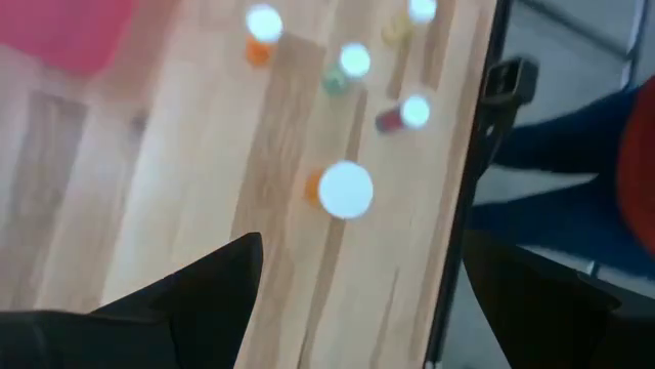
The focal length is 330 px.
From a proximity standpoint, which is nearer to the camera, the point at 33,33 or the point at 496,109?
the point at 33,33

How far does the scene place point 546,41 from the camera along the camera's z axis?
1.473 meters

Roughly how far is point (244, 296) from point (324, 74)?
26.9cm

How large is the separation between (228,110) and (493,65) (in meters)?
0.305

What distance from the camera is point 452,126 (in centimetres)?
37.0

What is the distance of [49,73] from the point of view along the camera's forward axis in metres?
0.256

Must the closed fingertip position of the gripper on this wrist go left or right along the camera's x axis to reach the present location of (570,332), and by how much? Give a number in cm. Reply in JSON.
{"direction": "right", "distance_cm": 3.6}

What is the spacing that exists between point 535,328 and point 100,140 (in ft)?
1.020

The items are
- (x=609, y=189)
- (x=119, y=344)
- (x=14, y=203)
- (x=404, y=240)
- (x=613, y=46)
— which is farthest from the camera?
(x=613, y=46)

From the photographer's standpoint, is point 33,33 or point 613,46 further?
point 613,46

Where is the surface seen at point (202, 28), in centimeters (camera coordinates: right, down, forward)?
(-11.3, -14.0, 28.8)

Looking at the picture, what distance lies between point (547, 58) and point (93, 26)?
5.691 ft

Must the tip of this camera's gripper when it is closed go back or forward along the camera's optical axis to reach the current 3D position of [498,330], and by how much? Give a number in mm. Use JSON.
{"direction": "back", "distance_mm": 22}

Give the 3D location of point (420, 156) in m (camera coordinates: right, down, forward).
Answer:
(0.097, -0.034, 0.358)

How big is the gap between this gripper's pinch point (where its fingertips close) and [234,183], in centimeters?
21.6

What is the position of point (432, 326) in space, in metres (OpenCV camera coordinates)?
(0.115, 0.156, 0.372)

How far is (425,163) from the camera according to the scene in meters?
0.360

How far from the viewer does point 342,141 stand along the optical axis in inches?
13.02

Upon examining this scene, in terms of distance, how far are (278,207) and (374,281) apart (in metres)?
0.127

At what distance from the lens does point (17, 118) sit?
25.0cm

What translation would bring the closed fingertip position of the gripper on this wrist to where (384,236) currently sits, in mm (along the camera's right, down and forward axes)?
(46, 31, 238)

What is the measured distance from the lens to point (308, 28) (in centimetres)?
31.7

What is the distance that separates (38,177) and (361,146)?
0.900 feet

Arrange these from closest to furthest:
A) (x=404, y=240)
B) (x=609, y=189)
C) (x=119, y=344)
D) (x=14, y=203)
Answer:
(x=119, y=344), (x=14, y=203), (x=404, y=240), (x=609, y=189)

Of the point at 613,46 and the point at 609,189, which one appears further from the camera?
the point at 613,46

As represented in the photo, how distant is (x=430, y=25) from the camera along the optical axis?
0.358 m

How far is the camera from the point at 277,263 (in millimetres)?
316
